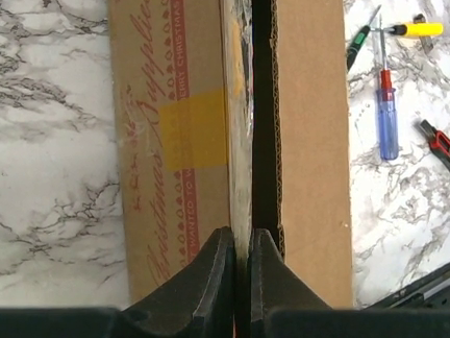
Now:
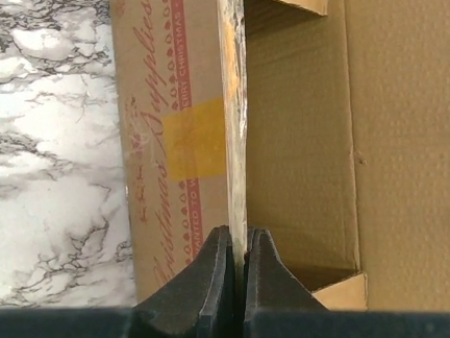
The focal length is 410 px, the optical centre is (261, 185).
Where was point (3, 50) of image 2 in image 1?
[45, 5]
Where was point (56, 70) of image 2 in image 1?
[91, 30]
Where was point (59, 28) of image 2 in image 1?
out of view
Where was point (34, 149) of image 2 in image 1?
[63, 100]
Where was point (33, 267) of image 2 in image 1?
[49, 210]
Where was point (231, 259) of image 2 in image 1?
on the gripper
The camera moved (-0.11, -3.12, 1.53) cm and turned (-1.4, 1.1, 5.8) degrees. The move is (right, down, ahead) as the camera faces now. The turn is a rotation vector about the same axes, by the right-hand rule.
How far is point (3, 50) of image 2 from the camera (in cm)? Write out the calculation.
Match in image 1: (45, 5)
Lens distortion: small
Corrected for the turn = (45, 5) rotated by (1.4, -1.1, -5.8) degrees = (14, 15)
Shift in y = 15 - 50 = -35 px
Pixels from centre = 15 - 185 = -170 px
Depth = (focal length * move down - pixels from centre * move ahead) / shift = (410 * (-3.12) - (-170) * 1.53) / (-35) = (-1279.2 - (-260.1)) / (-35) = -1019.1 / (-35) = 29.1 cm
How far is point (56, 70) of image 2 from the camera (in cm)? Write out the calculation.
Match in image 1: (91, 30)
Lens distortion: small
Corrected for the turn = (91, 30) rotated by (1.4, -1.1, -5.8) degrees = (64, 36)
Shift in y = 36 - 70 = -34 px
Pixels from centre = 36 - 185 = -149 px
Depth = (focal length * move down - pixels from centre * move ahead) / shift = (410 * (-3.12) - (-149) * 1.53) / (-34) = (-1279.2 - (-227.97)) / (-34) = -1051.23 / (-34) = 30.9 cm
